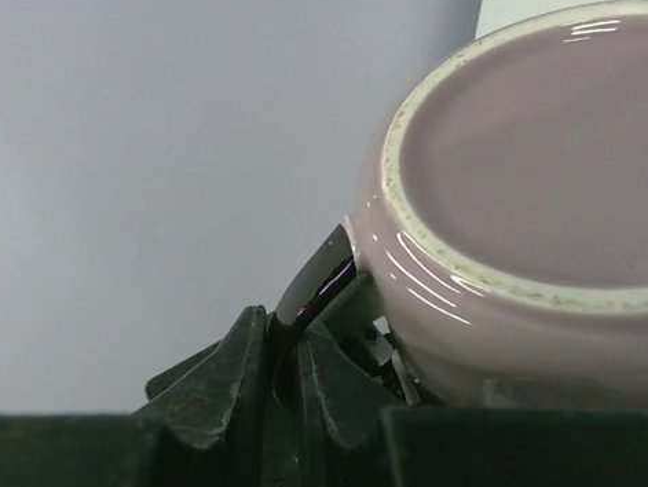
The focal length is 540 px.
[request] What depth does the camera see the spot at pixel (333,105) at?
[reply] Maybe 68.4 cm.
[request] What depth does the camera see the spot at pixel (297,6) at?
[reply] Maybe 65.5 cm.
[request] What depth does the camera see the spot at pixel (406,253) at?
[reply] Maybe 10.6 cm.
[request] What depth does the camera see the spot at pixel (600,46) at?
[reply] Maybe 11.7 cm.
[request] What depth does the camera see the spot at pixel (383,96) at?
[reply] Maybe 71.2 cm.
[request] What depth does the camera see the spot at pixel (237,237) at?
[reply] Maybe 64.9 cm.
